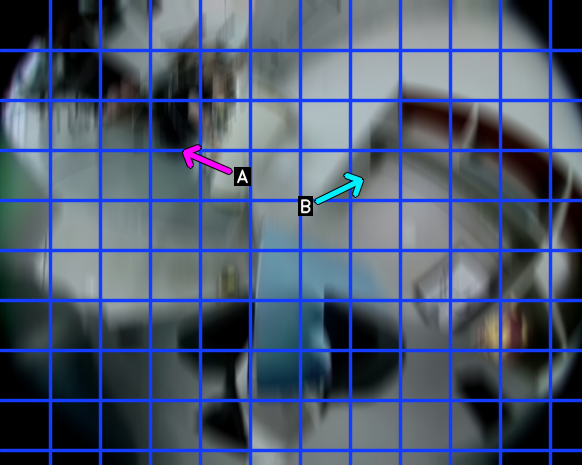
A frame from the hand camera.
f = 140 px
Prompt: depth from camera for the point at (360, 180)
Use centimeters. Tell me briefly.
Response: The depth at the point at (360, 180) is 54.0 cm.

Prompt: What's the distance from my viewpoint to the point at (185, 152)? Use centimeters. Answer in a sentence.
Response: From the lens, the point at (185, 152) is about 116.7 cm away.

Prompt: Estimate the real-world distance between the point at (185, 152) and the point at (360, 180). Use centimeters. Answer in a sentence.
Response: The vector from the point at (185, 152) to the point at (360, 180) has a length of 171.7 cm.

